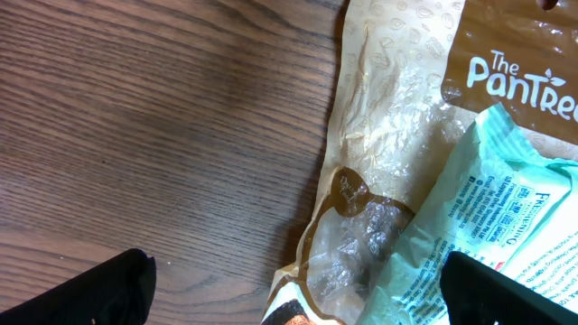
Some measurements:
[request] how far forward must the claw go to be level with the teal wipes packet
[reply] Roughly 0.8 cm
[request] Along the gripper's forward direction, how far do the fingertips have left to the brown Pantree snack bag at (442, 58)?
[reply] Roughly 4.9 cm
[request] Could you work out how far sideways the hand has to go to line up with the teal wipes packet?
[reply] Right: 6.9 cm
[request] lateral offset of the brown Pantree snack bag from the gripper fingers?
[reply] Right: 6.0 cm
